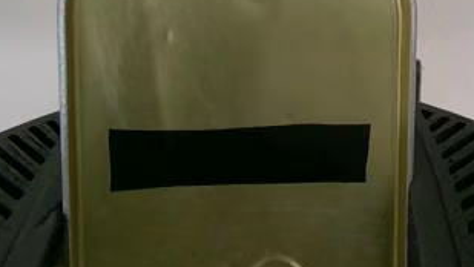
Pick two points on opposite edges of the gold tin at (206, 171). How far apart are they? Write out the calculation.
Real span: about 5.7 cm
Edges: (63, 171), (411, 171)
Span in pixels = 411 - 63 = 348 px
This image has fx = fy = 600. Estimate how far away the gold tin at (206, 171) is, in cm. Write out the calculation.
Distance from the camera = focal length * real span / span in pixels = 600 * 5.7 / 348 = 9.8 cm
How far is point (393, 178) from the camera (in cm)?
10.2
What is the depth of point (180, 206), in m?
0.10
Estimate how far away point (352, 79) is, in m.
0.10
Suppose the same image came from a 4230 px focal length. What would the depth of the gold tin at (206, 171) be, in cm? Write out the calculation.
Distance from the camera = focal length * real span / span in pixels = 4230 * 5.7 / 348 = 69.3 cm
